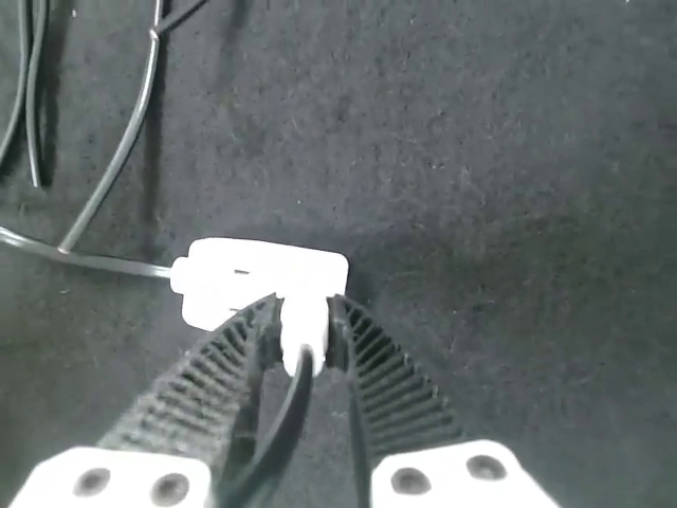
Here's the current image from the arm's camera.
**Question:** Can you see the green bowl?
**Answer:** nope

**Question:** Depth of the held plug from the viewer (centimeters)?
**Answer:** 11.9 cm

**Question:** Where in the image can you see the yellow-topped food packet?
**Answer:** yellow-topped food packet not visible

**Question:** I'd like the distance from the camera to point x=134, y=37. Report lengths in centimeters.
**Answer:** 16.6 cm

